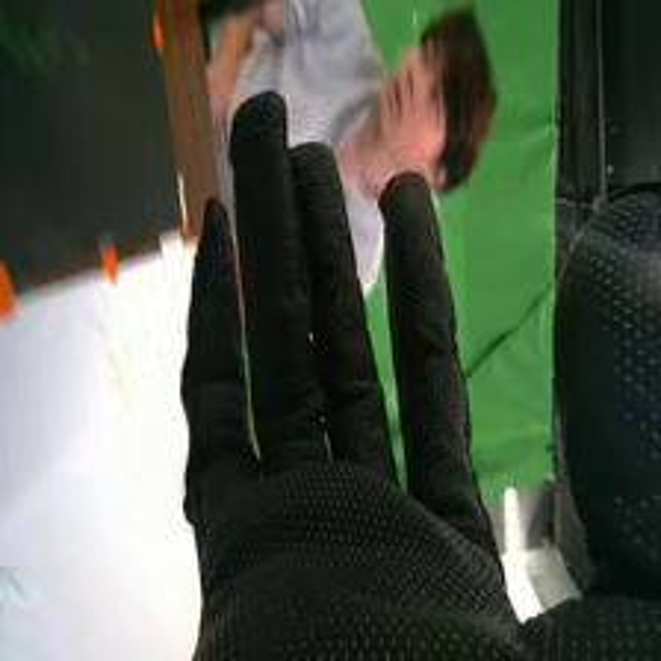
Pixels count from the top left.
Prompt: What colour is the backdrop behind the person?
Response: The backdrop is green.

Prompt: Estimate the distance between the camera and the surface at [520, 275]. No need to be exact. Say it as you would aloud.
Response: one hundred thirty-two centimetres

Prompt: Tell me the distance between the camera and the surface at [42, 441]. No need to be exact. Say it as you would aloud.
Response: seventeen centimetres

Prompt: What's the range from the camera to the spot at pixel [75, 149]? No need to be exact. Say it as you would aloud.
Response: twenty-one centimetres

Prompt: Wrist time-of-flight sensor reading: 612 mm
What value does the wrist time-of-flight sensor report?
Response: 612 mm

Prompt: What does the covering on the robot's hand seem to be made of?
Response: Fabric with small dots

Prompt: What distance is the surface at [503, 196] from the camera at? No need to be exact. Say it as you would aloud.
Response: one hundred twenty-seven centimetres

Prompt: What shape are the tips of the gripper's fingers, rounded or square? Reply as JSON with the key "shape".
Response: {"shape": "rounded"}

